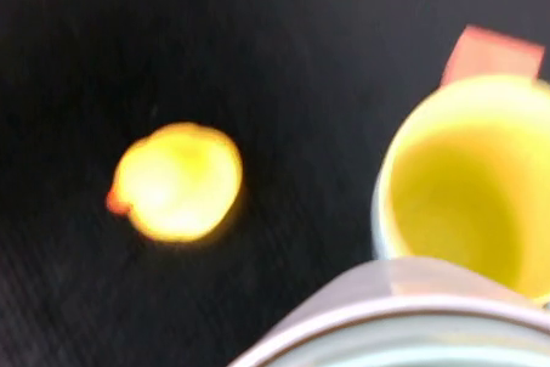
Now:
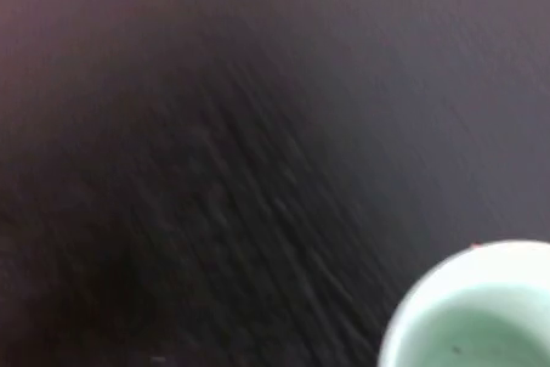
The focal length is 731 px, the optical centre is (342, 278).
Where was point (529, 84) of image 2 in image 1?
out of view
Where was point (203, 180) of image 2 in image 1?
out of view
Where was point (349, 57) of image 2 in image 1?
out of view
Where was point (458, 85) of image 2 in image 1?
out of view
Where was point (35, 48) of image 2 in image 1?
out of view
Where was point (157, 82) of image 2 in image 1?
out of view
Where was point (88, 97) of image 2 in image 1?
out of view
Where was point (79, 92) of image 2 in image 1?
out of view
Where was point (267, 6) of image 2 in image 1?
out of view
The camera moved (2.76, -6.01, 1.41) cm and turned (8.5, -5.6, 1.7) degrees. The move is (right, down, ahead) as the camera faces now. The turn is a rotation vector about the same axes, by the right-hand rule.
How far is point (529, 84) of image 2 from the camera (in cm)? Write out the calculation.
Match in image 1: out of view, so can't triangulate
Depth by eye ≈ 38.1 cm
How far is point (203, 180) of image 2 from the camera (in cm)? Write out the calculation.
Match in image 1: out of view, so can't triangulate
Depth by eye ≈ 37.0 cm
